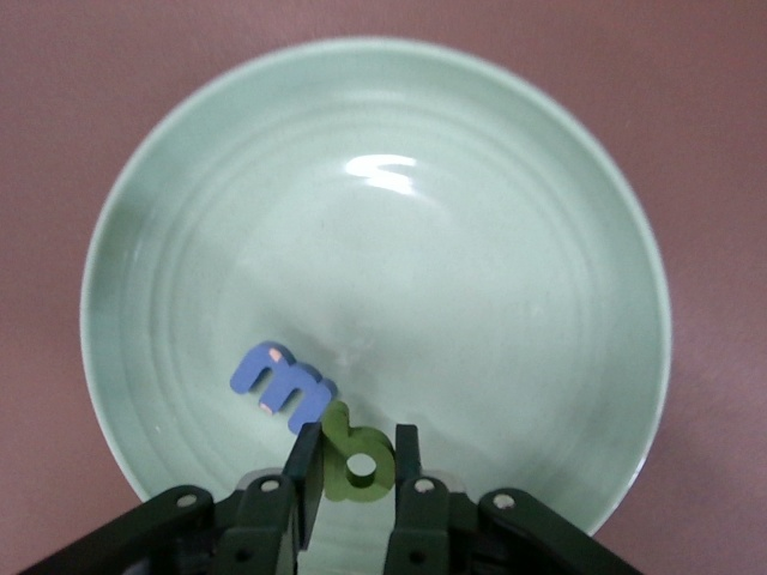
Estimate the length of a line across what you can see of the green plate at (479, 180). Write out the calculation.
Real size ≈ 19.0 cm
Edges: (89, 255), (667, 300)
Size in the image = √((667 − 89)² + (300 − 255)²) = 580 px
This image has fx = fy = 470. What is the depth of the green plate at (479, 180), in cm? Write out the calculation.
Depth = focal length × real size / size in the image = 470 × 19.0 / 580 = 15.4 cm
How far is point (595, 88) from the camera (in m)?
0.162
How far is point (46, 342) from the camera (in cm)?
19.5
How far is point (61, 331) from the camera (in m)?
0.193
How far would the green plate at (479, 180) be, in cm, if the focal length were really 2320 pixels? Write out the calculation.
Depth = focal length × real size / size in the image = 2320 × 19.0 / 580 = 76.0 cm
